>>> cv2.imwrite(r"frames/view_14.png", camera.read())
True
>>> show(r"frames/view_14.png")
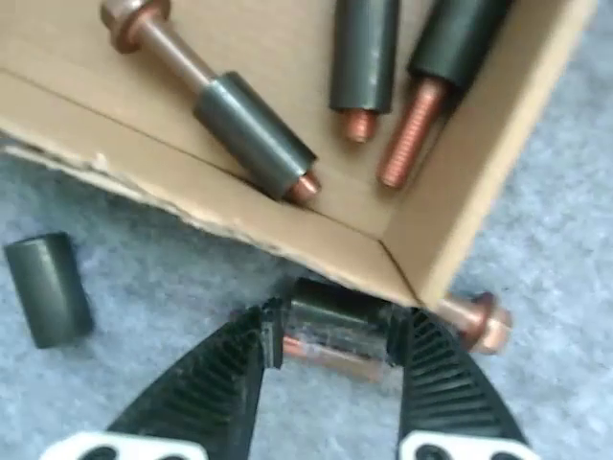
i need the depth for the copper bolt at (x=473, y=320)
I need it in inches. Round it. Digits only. 5
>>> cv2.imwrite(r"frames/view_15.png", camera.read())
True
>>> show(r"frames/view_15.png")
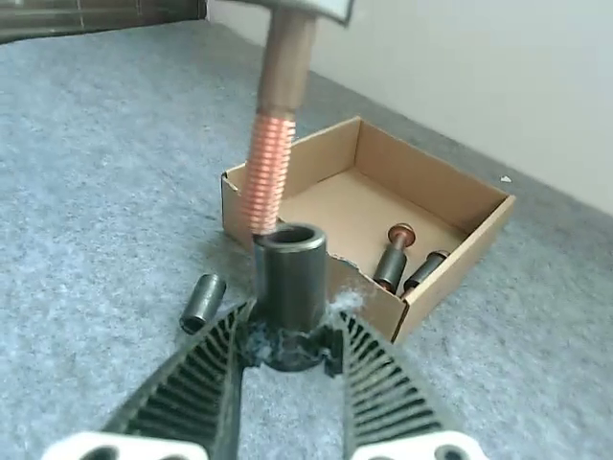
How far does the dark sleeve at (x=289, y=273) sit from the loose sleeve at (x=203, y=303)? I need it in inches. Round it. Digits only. 7
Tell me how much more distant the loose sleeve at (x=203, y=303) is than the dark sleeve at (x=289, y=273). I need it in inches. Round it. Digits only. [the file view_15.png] 6
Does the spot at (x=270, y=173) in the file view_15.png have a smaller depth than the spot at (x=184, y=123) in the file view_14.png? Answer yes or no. Yes.
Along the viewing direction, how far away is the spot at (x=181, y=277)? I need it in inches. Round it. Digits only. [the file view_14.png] 6
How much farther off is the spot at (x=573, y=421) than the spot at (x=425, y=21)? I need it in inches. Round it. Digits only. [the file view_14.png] 1
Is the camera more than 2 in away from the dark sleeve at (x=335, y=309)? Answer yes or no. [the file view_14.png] Yes.
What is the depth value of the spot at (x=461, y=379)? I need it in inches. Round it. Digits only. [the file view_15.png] 10
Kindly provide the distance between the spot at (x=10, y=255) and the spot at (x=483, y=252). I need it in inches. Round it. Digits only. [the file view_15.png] 13
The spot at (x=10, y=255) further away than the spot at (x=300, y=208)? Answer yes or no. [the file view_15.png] No.
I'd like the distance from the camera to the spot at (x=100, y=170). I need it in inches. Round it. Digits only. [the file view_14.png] 4
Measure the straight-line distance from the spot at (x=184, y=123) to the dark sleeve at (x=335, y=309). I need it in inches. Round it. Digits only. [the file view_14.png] 3
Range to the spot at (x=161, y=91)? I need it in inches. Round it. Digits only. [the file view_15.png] 19
